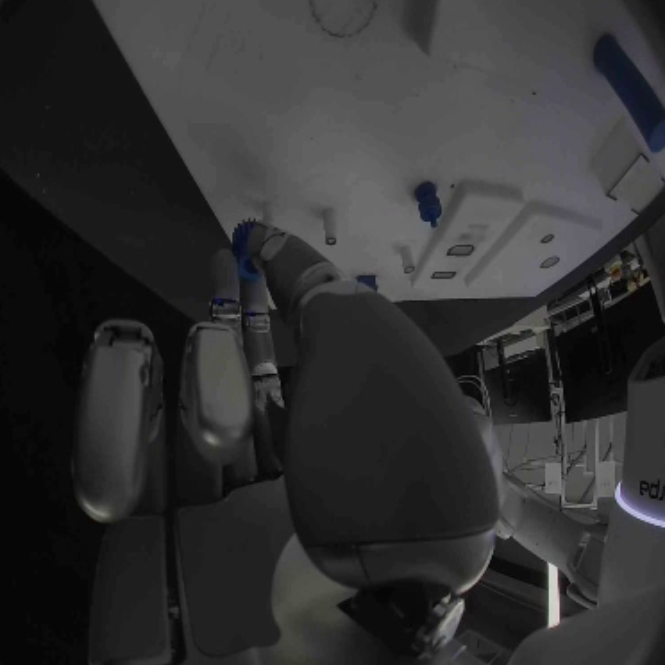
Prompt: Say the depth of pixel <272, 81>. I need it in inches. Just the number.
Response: 3

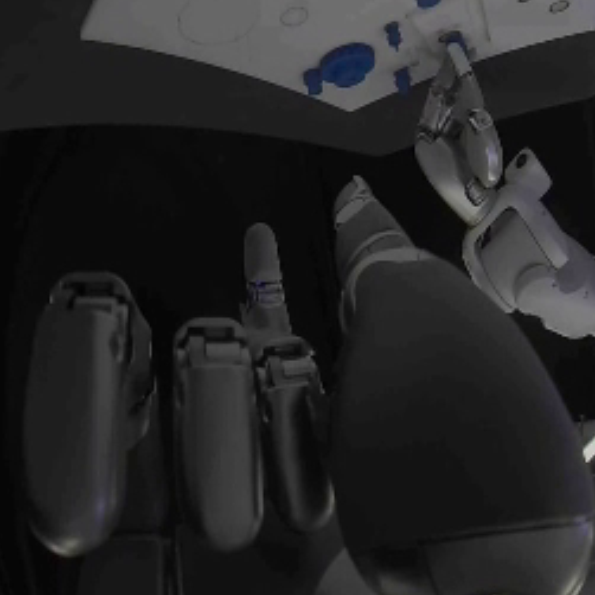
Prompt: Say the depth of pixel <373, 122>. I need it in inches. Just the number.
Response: 21

